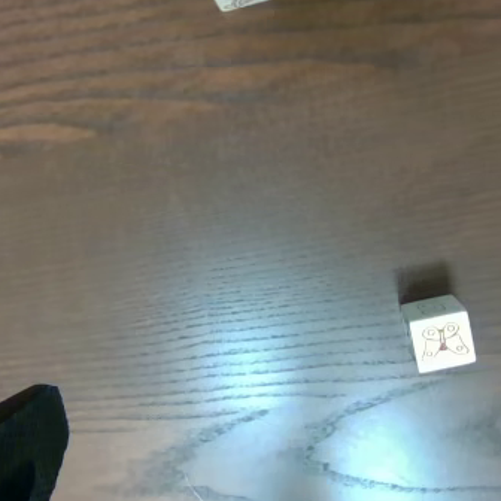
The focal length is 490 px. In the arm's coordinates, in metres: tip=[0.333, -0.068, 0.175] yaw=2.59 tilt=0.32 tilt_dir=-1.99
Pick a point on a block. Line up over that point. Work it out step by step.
Block: pixel (436, 315)
Going straight down, the gripper lands at: (296, 255)
Error right in the image ≈ 0.073 m
Error up in the image ≈ -0.025 m
Image right, in the arm's axes = (cos(yaw), sin(yaw)) = (cos(2.59), sin(2.59)) = (-0.852, 0.524)
Image up, in the arm's axes = (-sin(yaw), cos(yaw)) = (-0.524, -0.852)
Move = error right × image right + error up × image up = 0.073 × (-0.852, 0.524) + (-0.025) × (-0.524, -0.852) = (-0.049, 0.060) m
Target = tip + move = (0.333, -0.068) + (-0.049, 0.060) = (0.284, -0.008) m
Distance to move = √((-0.049)² + 0.060²) = 0.077 m
Lined up to begin with (within 0.02 m)? 0.077 ≥ 0.02, so no
